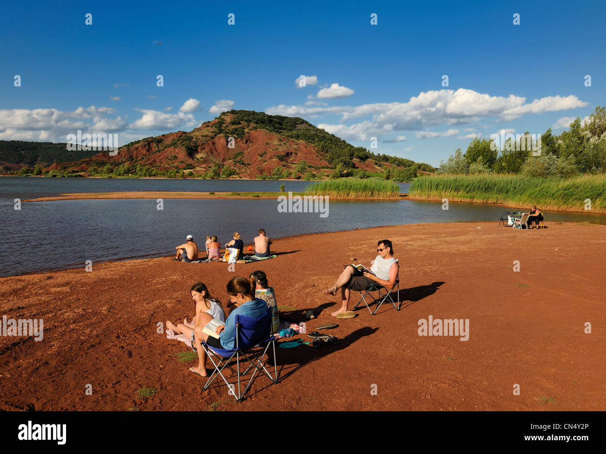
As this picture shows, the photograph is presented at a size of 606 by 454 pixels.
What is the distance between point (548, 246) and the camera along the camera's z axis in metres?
13.9

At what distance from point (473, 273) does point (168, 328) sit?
821 centimetres

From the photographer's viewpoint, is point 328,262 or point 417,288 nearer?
point 417,288

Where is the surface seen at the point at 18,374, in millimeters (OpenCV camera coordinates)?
(-4150, 2163, 5213)

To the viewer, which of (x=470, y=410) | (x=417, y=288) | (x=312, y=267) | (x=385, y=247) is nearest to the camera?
(x=470, y=410)

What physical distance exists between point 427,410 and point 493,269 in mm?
7645

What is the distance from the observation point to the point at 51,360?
5678 mm

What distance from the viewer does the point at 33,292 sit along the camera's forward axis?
31.0 feet

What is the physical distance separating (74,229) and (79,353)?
20.3 meters

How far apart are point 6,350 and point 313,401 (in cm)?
538

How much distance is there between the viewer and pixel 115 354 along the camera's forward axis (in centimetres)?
592

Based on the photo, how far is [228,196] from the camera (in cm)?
5832

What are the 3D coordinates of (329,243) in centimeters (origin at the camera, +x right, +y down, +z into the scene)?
(129, 84, 1769)

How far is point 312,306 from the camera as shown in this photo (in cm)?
821

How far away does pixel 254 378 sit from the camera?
5066 mm

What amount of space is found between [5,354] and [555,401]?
8043mm

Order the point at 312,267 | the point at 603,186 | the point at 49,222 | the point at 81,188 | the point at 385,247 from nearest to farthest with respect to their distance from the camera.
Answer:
the point at 385,247, the point at 312,267, the point at 49,222, the point at 603,186, the point at 81,188

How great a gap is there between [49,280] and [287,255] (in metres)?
8.24

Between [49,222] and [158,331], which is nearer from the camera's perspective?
[158,331]

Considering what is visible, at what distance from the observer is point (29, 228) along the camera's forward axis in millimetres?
22370

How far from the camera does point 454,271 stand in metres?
10.6

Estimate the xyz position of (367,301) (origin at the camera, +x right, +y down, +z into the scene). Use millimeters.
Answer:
(1547, 1794, 8546)

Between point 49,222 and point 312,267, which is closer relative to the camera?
point 312,267
